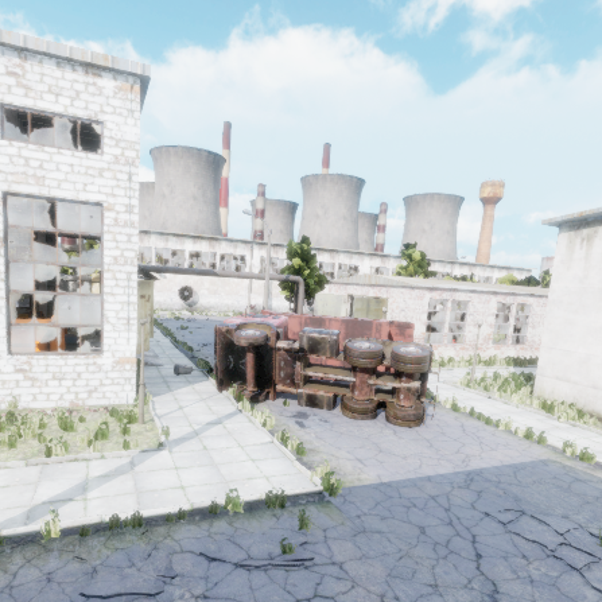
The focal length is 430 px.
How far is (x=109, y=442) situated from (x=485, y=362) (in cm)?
2527

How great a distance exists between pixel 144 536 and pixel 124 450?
420cm

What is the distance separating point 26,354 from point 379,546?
41.0 feet

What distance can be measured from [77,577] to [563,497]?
1058 centimetres

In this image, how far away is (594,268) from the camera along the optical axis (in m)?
18.4

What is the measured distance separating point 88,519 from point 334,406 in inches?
425

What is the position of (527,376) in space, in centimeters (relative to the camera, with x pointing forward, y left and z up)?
(2473, -1266, -439)

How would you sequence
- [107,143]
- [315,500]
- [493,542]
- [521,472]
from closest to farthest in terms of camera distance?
1. [493,542]
2. [315,500]
3. [521,472]
4. [107,143]

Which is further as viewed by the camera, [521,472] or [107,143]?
[107,143]

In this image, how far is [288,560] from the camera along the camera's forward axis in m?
6.92

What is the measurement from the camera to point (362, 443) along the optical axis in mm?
12895

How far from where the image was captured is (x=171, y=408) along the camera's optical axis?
1483 cm

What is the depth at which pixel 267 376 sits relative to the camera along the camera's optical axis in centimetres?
1674

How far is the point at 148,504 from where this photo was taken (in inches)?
328

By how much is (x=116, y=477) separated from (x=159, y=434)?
111 inches

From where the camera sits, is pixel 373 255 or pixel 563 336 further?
pixel 373 255

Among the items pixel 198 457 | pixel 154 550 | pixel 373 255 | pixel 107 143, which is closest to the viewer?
pixel 154 550

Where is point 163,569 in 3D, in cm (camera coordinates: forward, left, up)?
(637, 221, -431)

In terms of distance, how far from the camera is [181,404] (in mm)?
15397

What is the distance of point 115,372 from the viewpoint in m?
14.7

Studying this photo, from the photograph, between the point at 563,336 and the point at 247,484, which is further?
the point at 563,336

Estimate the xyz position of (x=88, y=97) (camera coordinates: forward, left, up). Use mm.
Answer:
(14072, 6793, 6347)

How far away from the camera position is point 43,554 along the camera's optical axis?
650 centimetres
